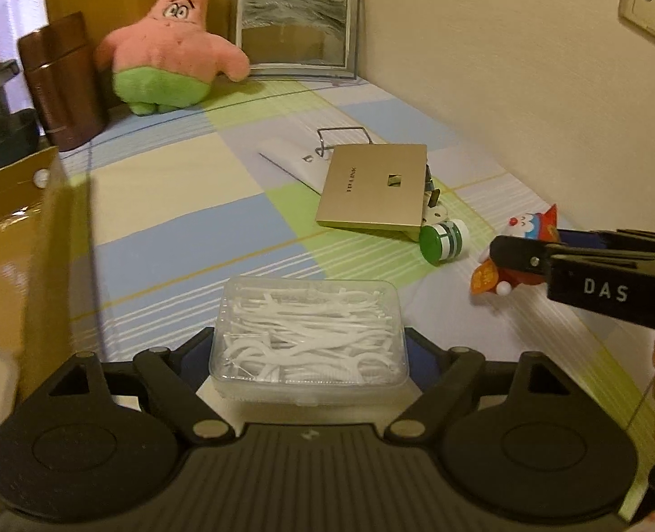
Operator: Estimate the camera's range to the router at pixel [375, 185]. Round it.
Robot: 28 cm
Operator: What's the depth of the starfish plush at pixel [170, 59] in this frame? Round it.
Robot: 34 cm
Operator: I'd like the distance from the camera to the checked tablecloth at pixel [175, 217]. Round it.
Robot: 28 cm
Operator: What is the depth value of the floss-pick box at pixel [309, 336]? Round it.
Robot: 14 cm
Operator: what is distance of pixel [347, 261] to the camera
Round it.
Robot: 26 cm
Operator: From the camera, how far is pixel [258, 353]? Round it.
Robot: 13 cm
